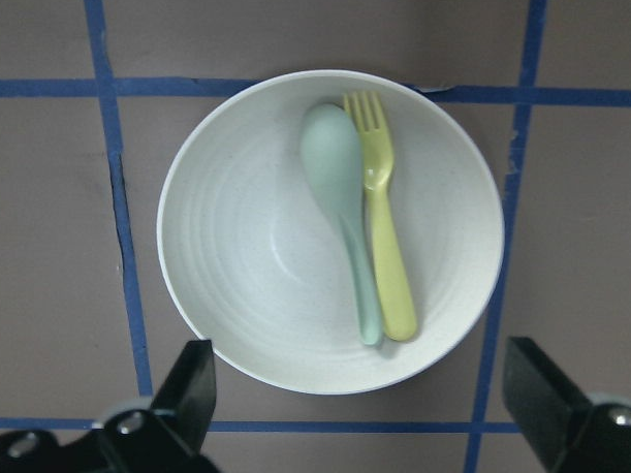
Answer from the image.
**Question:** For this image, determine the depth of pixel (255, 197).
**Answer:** 29.4 centimeters

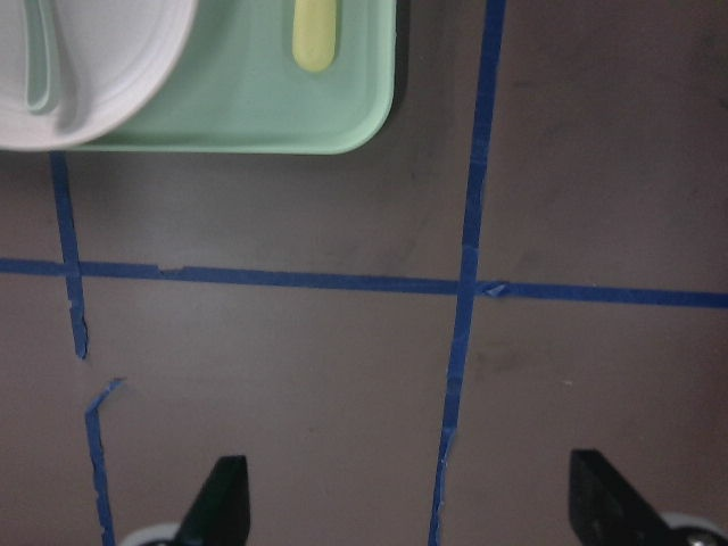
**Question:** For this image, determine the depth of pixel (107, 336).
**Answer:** 34.2 centimeters

